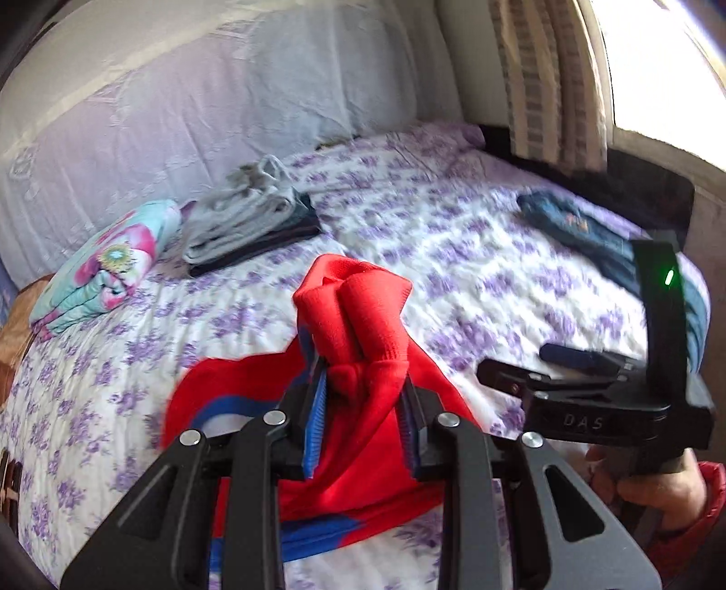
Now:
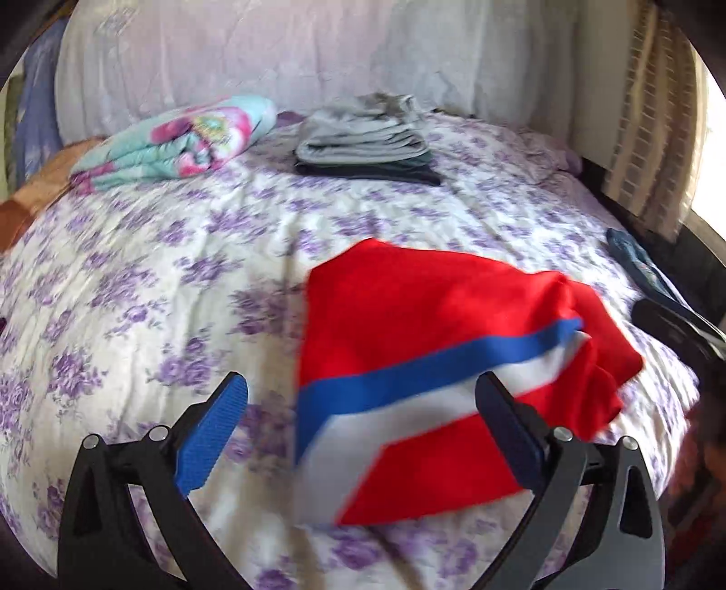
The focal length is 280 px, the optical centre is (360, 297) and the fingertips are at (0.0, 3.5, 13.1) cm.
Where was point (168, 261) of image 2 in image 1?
[105, 400]
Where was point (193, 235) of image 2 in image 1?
[117, 373]
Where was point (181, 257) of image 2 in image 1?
[112, 394]
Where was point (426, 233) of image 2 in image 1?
[285, 309]
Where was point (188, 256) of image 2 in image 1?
[117, 392]
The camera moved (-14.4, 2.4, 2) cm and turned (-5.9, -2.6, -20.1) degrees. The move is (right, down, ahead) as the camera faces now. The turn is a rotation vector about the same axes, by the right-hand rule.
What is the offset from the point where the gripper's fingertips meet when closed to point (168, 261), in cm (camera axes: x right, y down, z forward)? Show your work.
In image 1: (105, 400)
Lens distortion: too large to triangulate
Depth: about 21.6 cm
Right of the camera: about -18.1 cm
Down from the camera: about -3.5 cm
From the fingertips = (right, down, depth) - fingertips = (-18.1, -3.5, 21.6) - (0.0, 3.5, 13.1) = (-18.1, -7.0, 8.5) cm
Between the fingers? no
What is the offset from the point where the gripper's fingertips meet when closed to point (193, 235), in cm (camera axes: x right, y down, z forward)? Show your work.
In image 1: (117, 373)
Lens distortion: too large to triangulate
Depth: about 25.5 cm
Right of the camera: about -18.0 cm
Down from the camera: about -6.7 cm
From the fingertips = (right, down, depth) - fingertips = (-18.0, -6.7, 25.5) - (0.0, 3.5, 13.1) = (-18.0, -10.2, 12.4) cm
Between the fingers? no
